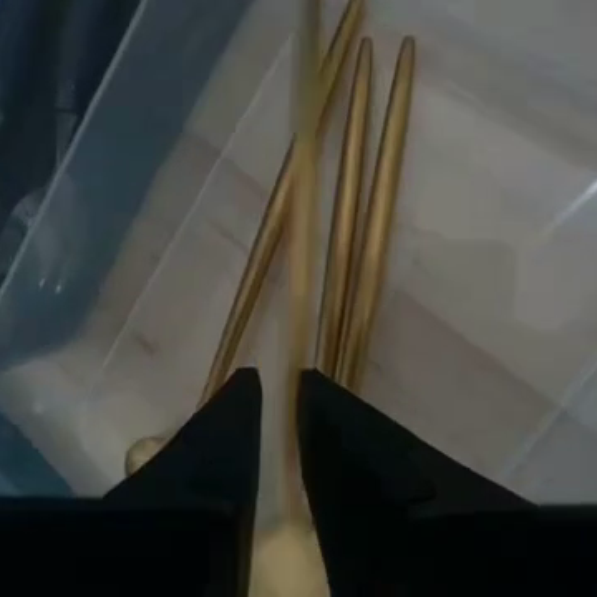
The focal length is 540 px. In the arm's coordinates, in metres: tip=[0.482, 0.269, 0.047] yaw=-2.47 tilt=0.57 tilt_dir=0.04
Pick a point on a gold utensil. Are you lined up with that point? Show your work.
Gold utensil: pixel (304, 249)
Where the gripper would land: (349, 368)
Offset right in the image ≈ -0.014 m
Offset up in the image ≈ 0.033 m
Image right, in the arm's axes = (cos(yaw), sin(yaw)) = (cos(-2.47), sin(-2.47)) = (-0.783, -0.622)
Image up, in the arm's axes = (-sin(yaw), cos(yaw)) = (0.622, -0.783)
Move = offset right × image right + offset up × image up = -0.014 × (-0.783, -0.622) + 0.033 × (0.622, -0.783) = (0.031, -0.017) m
Goal = tip + move = (0.482, 0.269) + (0.031, -0.017) = (0.513, 0.252) m
Distance to move = √(0.031² + (-0.017)²) = 0.035 m
Lined up (within 0.02 m)? 0.035 ≥ 0.02, so no
